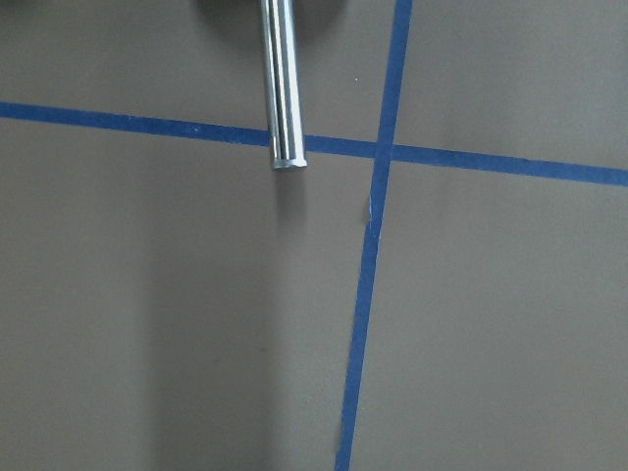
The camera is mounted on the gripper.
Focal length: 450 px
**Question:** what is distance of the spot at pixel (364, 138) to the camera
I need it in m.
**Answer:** around 0.280 m

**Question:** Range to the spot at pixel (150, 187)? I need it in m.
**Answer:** around 0.292 m

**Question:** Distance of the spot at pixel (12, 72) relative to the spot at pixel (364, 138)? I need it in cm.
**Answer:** around 22.7 cm

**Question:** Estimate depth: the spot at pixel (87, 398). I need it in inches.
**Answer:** around 12.3 in

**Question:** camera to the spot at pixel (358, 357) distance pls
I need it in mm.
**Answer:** around 299 mm

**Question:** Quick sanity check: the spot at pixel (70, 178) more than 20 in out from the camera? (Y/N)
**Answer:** N

